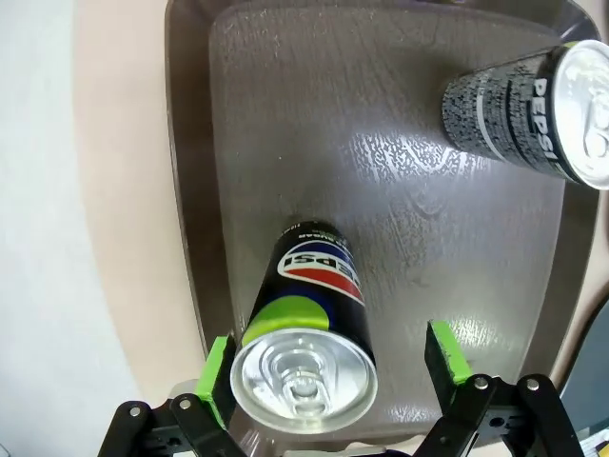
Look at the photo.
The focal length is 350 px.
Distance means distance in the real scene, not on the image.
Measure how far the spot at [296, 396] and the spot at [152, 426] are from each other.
2.1 inches.
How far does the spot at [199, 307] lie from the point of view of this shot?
9.1 inches.
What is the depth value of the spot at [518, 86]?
4.1 inches.
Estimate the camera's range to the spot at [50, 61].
7.3 inches.
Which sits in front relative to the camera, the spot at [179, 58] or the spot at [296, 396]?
The spot at [296, 396].
